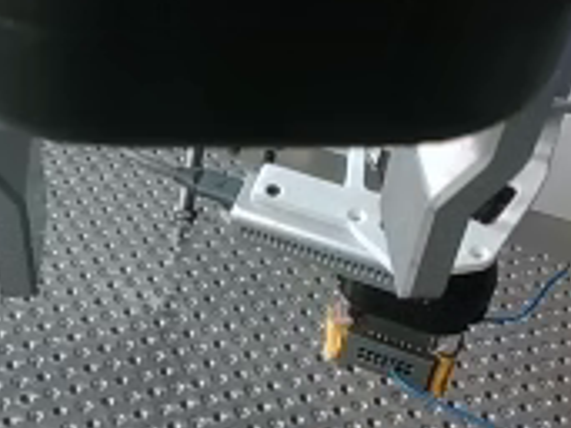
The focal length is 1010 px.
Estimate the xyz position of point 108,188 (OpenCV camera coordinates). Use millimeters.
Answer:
(-131, -19, 746)

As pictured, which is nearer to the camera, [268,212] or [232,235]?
[268,212]

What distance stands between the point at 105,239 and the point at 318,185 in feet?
1.063

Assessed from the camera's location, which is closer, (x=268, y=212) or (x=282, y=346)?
(x=268, y=212)

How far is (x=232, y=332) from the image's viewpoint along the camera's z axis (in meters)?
0.632

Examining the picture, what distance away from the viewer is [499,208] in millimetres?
389

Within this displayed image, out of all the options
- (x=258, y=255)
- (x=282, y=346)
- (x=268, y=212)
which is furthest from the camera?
(x=258, y=255)

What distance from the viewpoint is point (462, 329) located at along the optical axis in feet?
1.616

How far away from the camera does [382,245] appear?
384mm

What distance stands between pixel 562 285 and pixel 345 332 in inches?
11.24

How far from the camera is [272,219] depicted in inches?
15.37

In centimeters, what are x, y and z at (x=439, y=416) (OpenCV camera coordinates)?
(8.8, 11.8, 60.9)

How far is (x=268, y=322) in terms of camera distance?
649mm

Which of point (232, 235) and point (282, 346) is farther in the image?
point (232, 235)

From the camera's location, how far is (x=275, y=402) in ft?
1.926

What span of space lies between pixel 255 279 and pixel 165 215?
0.090m

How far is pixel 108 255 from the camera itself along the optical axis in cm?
67.3

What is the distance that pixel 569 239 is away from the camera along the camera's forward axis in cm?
81.8

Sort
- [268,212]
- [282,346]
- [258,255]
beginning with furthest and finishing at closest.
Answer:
[258,255]
[282,346]
[268,212]

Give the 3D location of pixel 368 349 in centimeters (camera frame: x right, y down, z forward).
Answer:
(4.2, 6.8, 52.4)

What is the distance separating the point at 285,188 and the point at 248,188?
1.5cm

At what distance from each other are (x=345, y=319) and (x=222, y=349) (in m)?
0.117

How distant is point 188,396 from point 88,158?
264 millimetres
